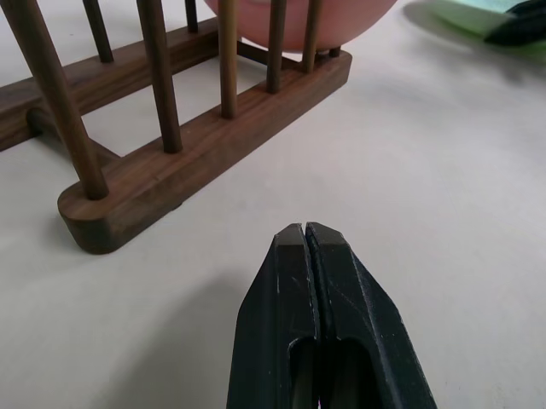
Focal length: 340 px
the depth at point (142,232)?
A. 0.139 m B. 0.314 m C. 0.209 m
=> A. 0.139 m
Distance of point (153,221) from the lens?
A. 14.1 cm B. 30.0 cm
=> A. 14.1 cm
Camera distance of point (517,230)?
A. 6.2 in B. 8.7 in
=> A. 6.2 in
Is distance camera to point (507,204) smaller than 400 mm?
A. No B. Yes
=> B. Yes
